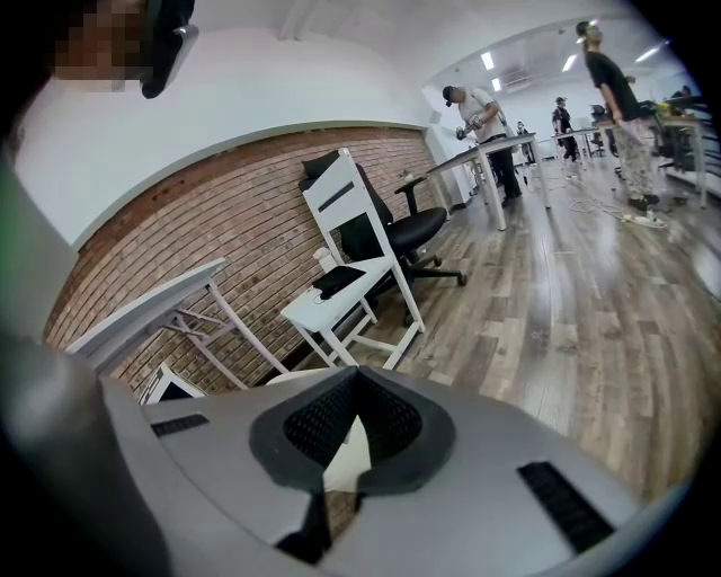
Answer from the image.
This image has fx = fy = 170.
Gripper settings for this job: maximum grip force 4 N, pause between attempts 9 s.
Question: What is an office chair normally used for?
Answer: Sitting at a desk.

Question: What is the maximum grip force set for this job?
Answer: The maximum grip force is set to 4 N.

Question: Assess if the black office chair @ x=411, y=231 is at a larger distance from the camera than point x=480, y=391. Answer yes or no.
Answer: yes

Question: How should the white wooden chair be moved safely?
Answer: Clear its seat first, then lift it steadily.

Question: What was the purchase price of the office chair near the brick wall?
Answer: The purchase price of the office chair cannot be determined from the photo.

